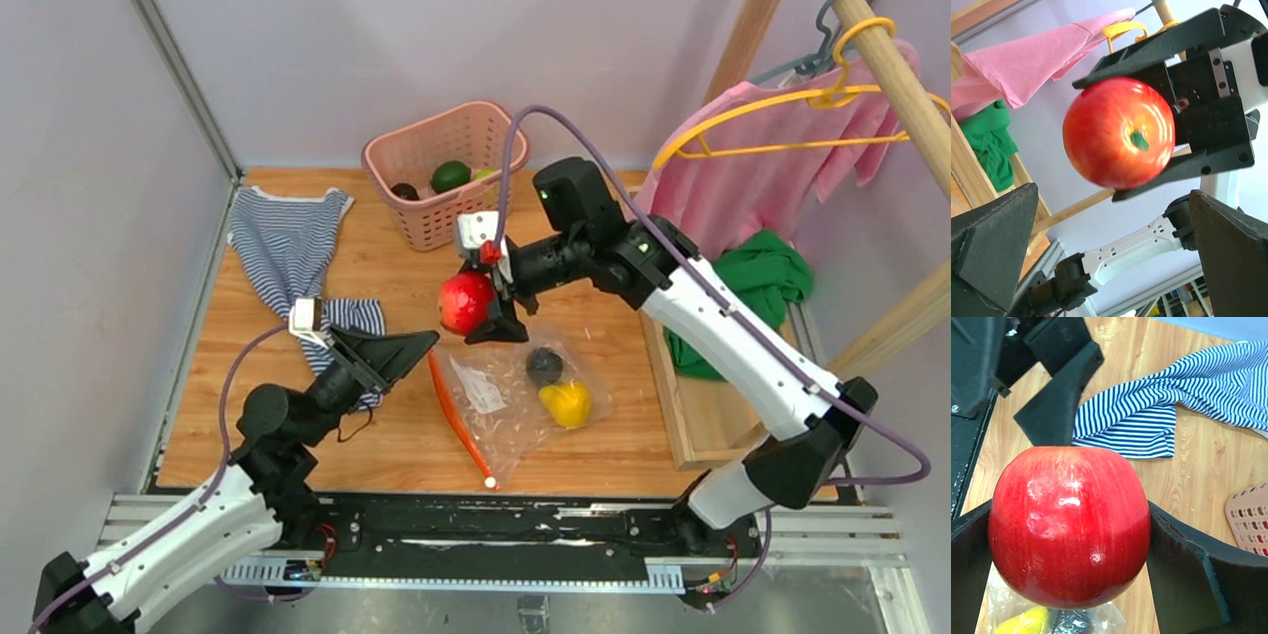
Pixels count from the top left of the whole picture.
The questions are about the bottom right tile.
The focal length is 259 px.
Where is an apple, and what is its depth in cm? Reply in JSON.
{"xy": [1070, 528], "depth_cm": 9.4}
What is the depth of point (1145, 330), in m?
0.582
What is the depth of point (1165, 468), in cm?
50.4
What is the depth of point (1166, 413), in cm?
49.2
